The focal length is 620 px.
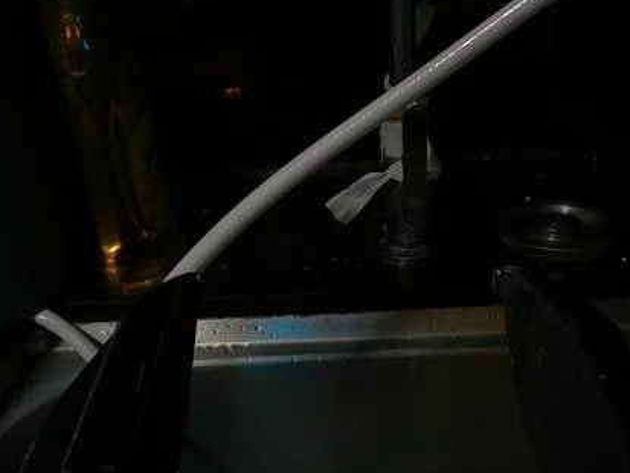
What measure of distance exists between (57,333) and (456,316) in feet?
0.856

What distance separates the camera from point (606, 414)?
0.075 m

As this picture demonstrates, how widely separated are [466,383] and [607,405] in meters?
0.331

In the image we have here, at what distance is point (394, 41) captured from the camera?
1.210ft

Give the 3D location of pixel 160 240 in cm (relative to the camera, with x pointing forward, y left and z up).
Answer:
(42.1, 10.6, -0.2)

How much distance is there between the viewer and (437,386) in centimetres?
39.5

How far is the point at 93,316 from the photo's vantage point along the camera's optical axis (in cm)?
42.1

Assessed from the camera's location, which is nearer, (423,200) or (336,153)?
(336,153)

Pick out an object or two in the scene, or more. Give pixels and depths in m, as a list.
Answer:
- white hose (420, 81): 0.284 m

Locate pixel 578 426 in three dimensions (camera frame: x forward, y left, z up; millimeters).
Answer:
(81, -34, -24)

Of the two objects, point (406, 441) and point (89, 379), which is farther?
point (406, 441)

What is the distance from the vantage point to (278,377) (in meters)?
0.398

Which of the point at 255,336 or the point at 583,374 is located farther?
the point at 255,336

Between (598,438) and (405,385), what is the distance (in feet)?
1.076

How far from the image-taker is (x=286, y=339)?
0.398 m

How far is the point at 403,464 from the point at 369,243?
0.496ft

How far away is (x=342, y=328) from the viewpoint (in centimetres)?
39.8

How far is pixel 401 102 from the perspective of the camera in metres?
0.288
